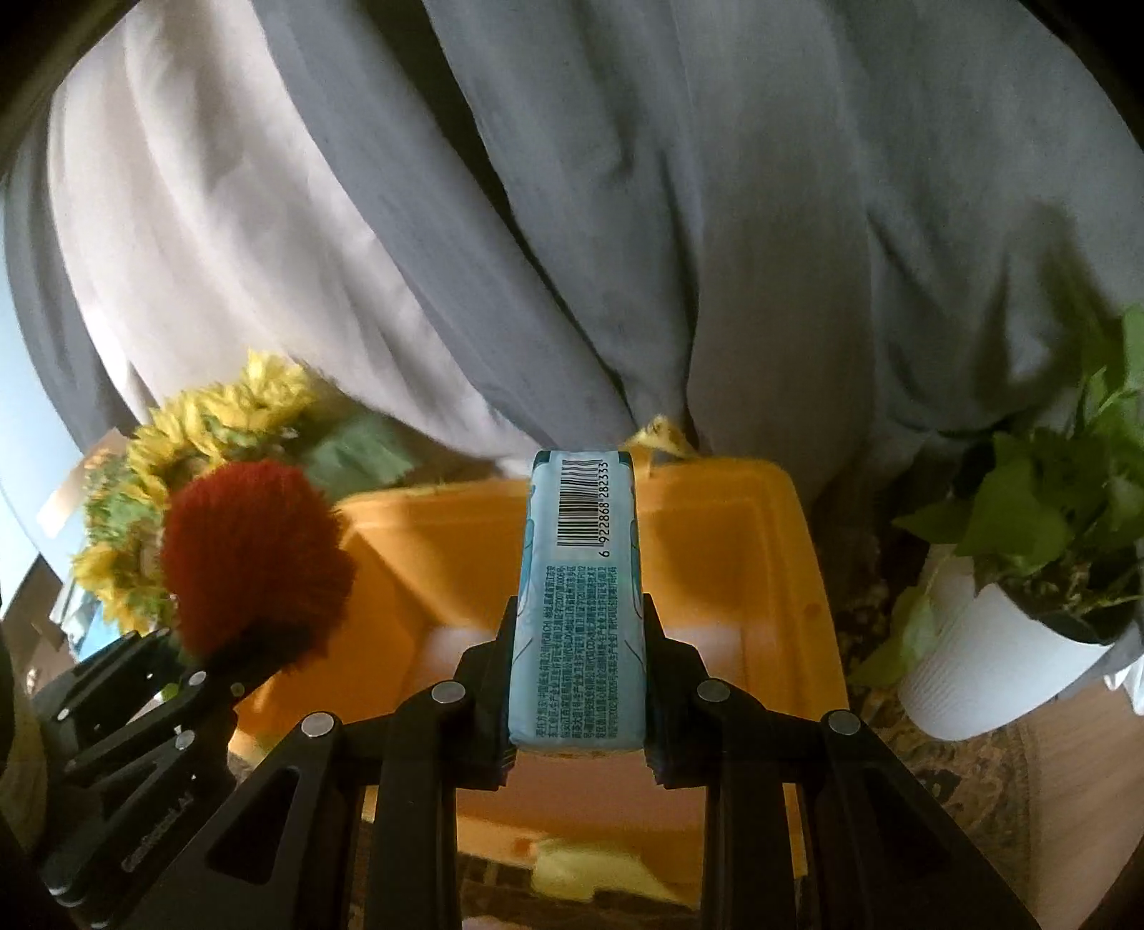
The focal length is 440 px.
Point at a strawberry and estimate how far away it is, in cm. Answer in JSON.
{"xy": [251, 558], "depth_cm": 10.6}
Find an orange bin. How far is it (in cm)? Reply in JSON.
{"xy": [758, 544], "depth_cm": 20.7}
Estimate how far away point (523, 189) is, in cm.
19.1
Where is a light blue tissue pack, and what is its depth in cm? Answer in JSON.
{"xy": [581, 594], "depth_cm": 8.7}
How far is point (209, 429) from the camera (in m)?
0.216
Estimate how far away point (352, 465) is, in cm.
28.8
